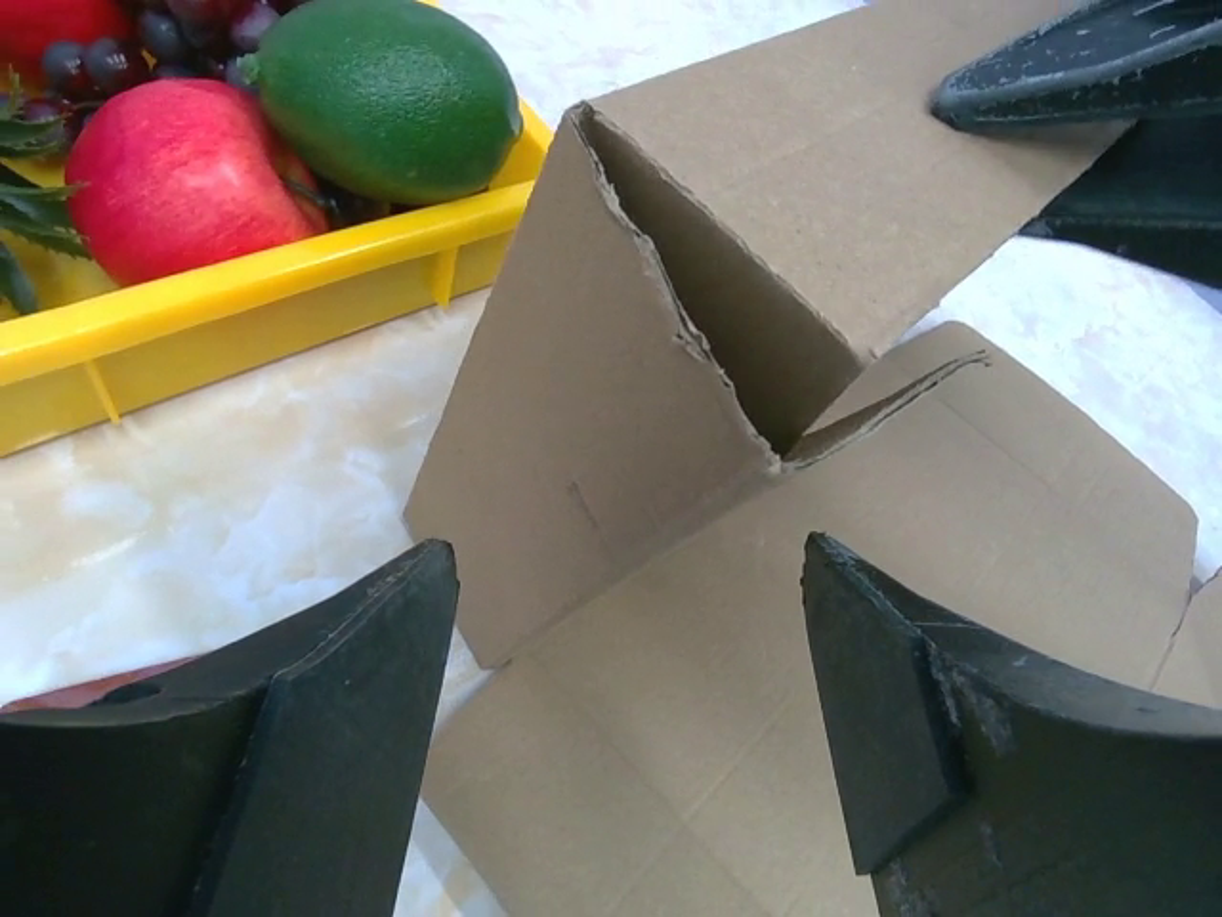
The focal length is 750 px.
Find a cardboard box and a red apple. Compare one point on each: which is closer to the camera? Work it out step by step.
Cardboard box: pixel (680, 396), depth ≈ 12.0 cm
Red apple: pixel (180, 167), depth ≈ 22.2 cm
Depths: 12.0 < 22.2
Closer to the camera: cardboard box
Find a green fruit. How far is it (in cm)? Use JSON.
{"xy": [388, 94], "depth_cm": 22.7}
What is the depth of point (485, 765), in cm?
23.3
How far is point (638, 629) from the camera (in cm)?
27.1
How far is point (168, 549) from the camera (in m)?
0.237
